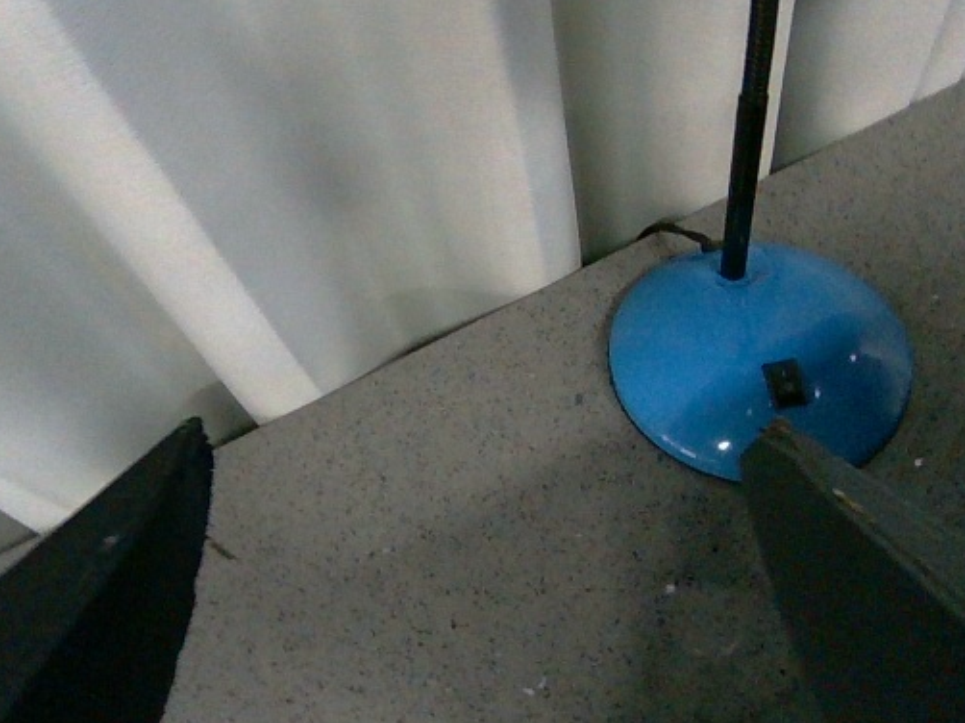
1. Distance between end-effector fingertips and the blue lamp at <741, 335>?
31cm.
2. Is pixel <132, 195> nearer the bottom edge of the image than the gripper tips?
No.
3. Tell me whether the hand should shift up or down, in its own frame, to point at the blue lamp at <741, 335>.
Down.
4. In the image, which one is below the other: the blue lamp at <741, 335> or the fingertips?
The fingertips.
